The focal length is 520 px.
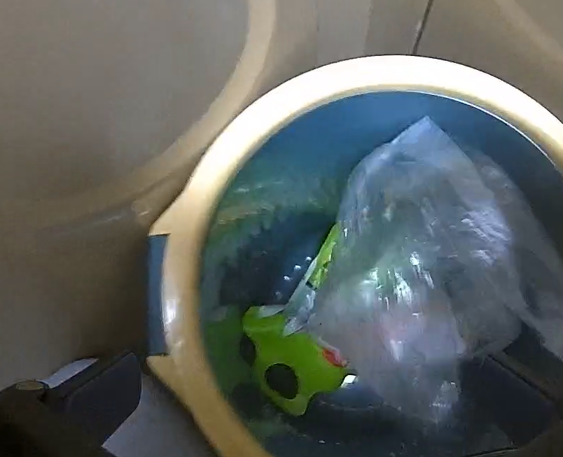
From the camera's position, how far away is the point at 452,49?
373mm

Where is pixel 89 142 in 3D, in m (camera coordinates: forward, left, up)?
(0.204, 0.079, 0.035)

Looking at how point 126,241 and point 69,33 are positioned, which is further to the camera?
point 126,241

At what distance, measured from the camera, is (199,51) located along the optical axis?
235mm

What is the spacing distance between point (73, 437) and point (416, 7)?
37.1 cm

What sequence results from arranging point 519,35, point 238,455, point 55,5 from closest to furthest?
1. point 55,5
2. point 238,455
3. point 519,35

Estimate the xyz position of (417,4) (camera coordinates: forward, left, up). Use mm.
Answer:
(357, -99, 167)

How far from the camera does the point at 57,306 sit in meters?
0.256

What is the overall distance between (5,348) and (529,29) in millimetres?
361

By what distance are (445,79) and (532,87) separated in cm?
7.8

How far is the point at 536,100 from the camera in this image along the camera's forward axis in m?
0.355

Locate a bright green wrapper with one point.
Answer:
(294, 365)

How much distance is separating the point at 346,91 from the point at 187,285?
15.4 cm

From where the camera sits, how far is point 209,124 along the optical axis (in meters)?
0.293

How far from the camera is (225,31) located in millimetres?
245

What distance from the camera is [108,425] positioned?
0.125 metres

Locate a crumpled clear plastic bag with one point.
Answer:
[420,267]

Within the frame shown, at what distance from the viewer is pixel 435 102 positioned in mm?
345
